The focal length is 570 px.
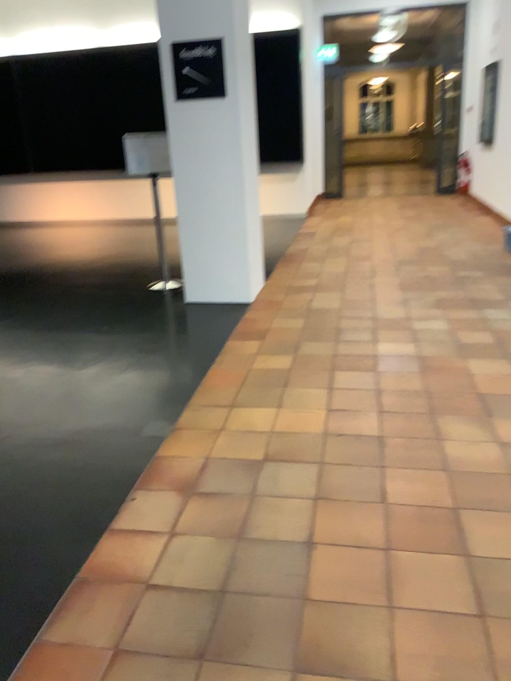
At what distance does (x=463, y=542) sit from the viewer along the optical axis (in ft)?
6.04

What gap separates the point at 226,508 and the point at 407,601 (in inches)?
28.7

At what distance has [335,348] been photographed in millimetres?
3518

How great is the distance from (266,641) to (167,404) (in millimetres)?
1562

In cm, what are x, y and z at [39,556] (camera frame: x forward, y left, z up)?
(191, 72, -75)

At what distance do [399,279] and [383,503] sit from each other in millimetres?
3102

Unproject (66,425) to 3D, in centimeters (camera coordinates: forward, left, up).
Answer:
(278, 92, -45)

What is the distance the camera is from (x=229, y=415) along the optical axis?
2793 mm

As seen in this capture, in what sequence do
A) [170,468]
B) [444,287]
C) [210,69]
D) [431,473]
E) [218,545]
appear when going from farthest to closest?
[444,287] → [210,69] → [170,468] → [431,473] → [218,545]

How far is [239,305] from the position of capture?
451cm

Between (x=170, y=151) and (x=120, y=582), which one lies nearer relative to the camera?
(x=120, y=582)

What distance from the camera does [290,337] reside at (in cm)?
375

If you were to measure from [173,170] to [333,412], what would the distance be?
263 cm

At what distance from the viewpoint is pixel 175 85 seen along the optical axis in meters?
4.27

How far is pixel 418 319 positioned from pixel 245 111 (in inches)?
78.9

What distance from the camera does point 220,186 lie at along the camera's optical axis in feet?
14.6

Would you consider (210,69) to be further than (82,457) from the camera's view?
Yes

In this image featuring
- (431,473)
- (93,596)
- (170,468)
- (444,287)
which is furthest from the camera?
(444,287)

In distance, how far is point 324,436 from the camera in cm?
255

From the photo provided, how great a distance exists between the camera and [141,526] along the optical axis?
6.63 ft

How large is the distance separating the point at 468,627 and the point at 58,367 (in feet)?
8.97

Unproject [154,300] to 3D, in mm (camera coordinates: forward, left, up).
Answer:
(4781, 845, 274)

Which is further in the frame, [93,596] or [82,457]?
[82,457]
